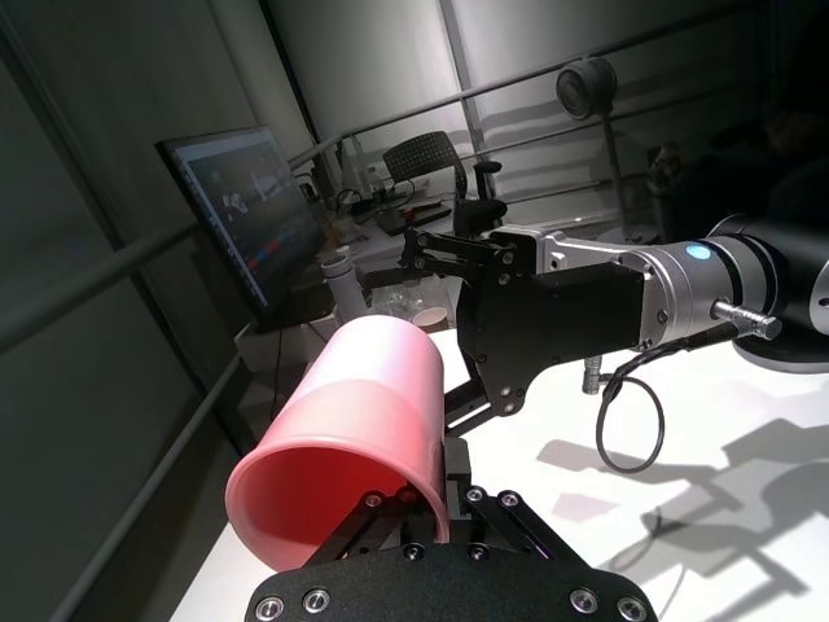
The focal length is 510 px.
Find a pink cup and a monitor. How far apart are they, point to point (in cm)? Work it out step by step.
Pink cup: at (358, 430), depth ≈ 13.7 cm
Monitor: at (235, 178), depth ≈ 108.5 cm
Difference in the image plane ≈ 48.0 cm
Depth difference = 108.5 - 13.7 = 94.8 cm
Total distance = √(difference in the image plane² + depth difference²) = √(48.0² + 94.8²) = 106.3 cm
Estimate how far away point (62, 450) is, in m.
0.932
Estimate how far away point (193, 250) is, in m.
1.248
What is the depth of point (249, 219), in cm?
107.3
